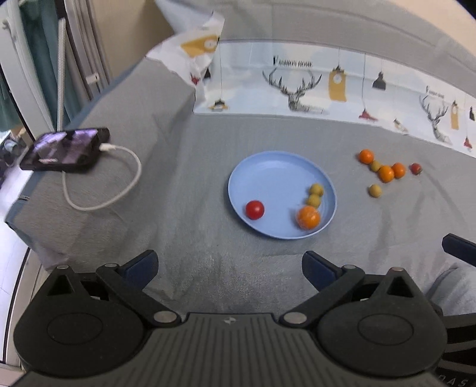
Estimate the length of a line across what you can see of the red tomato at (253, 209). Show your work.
Real size ≈ 3.3 cm
Opposite edges: (247, 203), (261, 217)
Apparent size = sqrt((261 - 247)^2 + (217 - 203)^2) = 20 px
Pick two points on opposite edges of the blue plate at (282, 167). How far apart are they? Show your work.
Real size ≈ 19.8 cm
Opposite edges: (233, 169), (330, 221)
Apparent size = sqrt((330 - 233)^2 + (221 - 169)^2) = 110 px
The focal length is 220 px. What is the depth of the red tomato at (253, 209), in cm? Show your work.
Distance from the camera = focal length * real size / apparent size = 220 * 3.3 / 20 = 36.3 cm
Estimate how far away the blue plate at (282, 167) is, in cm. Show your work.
Distance from the camera = focal length * real size / apparent size = 220 * 19.8 / 110 = 39.6 cm
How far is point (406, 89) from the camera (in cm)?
53.9
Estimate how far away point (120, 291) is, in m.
0.071
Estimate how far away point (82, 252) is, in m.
0.191
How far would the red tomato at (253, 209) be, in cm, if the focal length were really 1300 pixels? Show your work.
Distance from the camera = focal length * real size / apparent size = 1300 * 3.3 / 20 = 214.5 cm
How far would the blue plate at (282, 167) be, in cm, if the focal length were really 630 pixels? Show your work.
Distance from the camera = focal length * real size / apparent size = 630 * 19.8 / 110 = 113.4 cm
